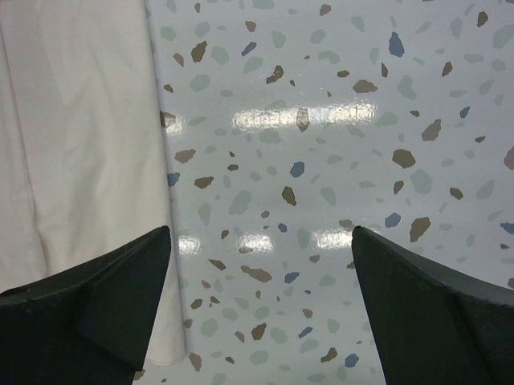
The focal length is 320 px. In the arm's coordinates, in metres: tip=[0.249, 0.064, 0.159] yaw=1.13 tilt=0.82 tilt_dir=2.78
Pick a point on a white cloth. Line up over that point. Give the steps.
White cloth: pixel (83, 147)
Going straight down, the gripper lands at: (276, 207)
Offset right in the image ≈ -0.188 m
Offset up in the image ≈ 0.057 m
Image right, in the arm's axes = (cos(yaw), sin(yaw)) = (cos(1.13), sin(1.13)) = (0.427, 0.904)
Image up, in the arm's axes = (-sin(yaw), cos(yaw)) = (-0.904, 0.427)
Move = offset right · image right + offset up · image up = -0.188 · (0.427, 0.904) + 0.057 · (-0.904, 0.427) = (-0.132, -0.146) m
Target = tip + move = (0.249, 0.064) + (-0.132, -0.146) = (0.117, -0.082) m
Length of the move = √((-0.132)² + (-0.146)²) = 0.197 m
Lined up already (within 0.02 m)? 0.197 ≥ 0.02, so no
